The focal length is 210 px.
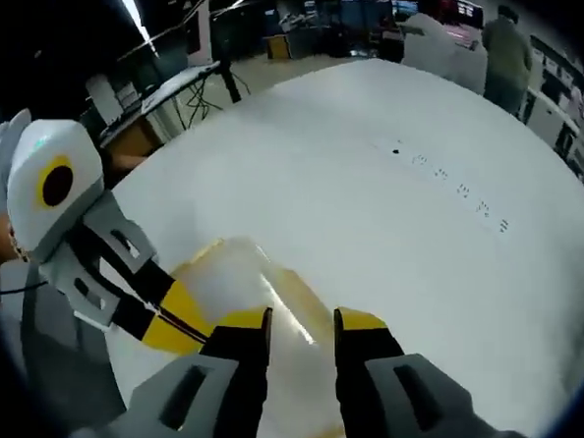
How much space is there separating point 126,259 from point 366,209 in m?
0.248

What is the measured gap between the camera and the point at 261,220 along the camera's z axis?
0.881ft

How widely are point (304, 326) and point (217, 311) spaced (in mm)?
98

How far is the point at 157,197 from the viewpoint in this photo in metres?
0.358

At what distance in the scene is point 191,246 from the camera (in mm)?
267

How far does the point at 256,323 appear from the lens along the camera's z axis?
8.9 cm

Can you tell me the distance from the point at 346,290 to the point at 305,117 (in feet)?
1.181

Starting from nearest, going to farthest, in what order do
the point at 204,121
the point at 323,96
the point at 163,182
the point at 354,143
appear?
the point at 354,143 → the point at 163,182 → the point at 323,96 → the point at 204,121

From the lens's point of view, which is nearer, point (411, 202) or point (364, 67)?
point (411, 202)

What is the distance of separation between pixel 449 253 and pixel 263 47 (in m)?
5.682

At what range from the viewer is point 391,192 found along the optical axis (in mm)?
251

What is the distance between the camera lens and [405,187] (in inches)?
9.91

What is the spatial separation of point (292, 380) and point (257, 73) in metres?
4.506

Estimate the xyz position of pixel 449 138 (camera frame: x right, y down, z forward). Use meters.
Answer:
(0.303, -0.156, 0.294)

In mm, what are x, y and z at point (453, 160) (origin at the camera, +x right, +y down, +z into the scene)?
(271, -99, 261)

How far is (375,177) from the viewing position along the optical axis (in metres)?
0.272

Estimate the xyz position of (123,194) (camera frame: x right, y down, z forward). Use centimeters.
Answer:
(-45.0, -6.4, 41.6)

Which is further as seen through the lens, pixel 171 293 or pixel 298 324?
pixel 298 324

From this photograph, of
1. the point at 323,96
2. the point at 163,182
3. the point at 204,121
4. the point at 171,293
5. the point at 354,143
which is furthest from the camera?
the point at 204,121

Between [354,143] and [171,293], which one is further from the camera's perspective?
[354,143]

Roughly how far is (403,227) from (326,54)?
16.478 ft

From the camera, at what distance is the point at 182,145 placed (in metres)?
0.467

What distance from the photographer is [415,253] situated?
0.652 feet
